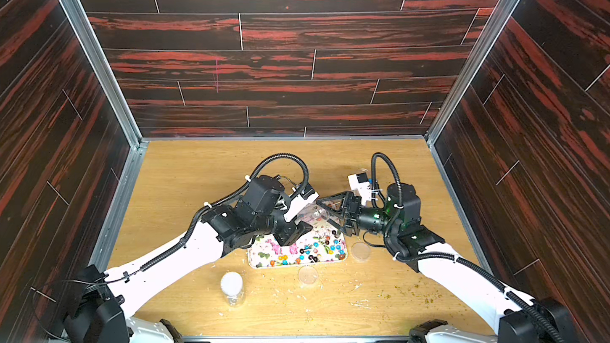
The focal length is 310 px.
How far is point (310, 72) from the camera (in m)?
1.006
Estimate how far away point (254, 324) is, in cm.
80.5
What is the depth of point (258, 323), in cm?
80.7
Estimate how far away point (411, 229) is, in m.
0.653
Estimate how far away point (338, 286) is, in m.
0.868
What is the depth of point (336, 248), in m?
0.925
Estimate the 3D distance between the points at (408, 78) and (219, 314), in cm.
94.3
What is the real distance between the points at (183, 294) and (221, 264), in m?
0.129
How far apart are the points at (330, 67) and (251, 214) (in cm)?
62.7
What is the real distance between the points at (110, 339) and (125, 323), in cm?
2.9
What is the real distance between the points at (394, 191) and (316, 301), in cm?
39.2
